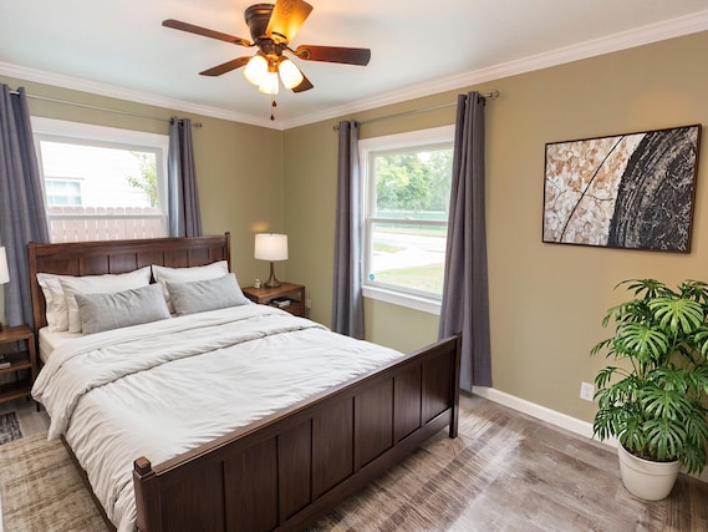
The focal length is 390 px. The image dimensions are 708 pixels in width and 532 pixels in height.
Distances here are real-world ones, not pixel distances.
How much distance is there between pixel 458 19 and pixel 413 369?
1.98 meters

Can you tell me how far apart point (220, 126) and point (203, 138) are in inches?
10.0

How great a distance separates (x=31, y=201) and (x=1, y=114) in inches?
24.9

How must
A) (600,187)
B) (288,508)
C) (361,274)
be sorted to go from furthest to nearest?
1. (361,274)
2. (600,187)
3. (288,508)

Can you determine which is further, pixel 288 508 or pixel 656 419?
pixel 656 419

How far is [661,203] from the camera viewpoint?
7.70 feet

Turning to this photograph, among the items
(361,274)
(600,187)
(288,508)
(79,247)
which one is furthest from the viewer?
(361,274)

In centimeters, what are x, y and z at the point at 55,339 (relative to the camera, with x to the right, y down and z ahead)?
(-210, 52, 269)

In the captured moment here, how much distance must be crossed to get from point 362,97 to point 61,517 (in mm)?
3685

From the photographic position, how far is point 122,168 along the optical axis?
3565mm

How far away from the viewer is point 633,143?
242 cm

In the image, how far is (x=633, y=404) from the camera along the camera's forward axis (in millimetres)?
2204

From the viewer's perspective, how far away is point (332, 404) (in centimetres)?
183

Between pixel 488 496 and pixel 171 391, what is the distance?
5.84 feet

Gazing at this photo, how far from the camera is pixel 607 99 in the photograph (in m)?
2.52

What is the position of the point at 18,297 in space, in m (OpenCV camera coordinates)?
(-2.57, 0.24, 2.92)

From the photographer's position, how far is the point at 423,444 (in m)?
2.62

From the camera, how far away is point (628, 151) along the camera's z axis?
244 cm

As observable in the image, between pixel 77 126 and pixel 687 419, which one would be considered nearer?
pixel 687 419

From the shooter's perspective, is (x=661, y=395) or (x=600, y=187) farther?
(x=600, y=187)

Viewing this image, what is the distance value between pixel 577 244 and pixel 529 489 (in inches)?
61.1

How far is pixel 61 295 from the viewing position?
2883mm

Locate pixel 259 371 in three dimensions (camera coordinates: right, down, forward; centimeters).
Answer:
(-53, 59, 219)
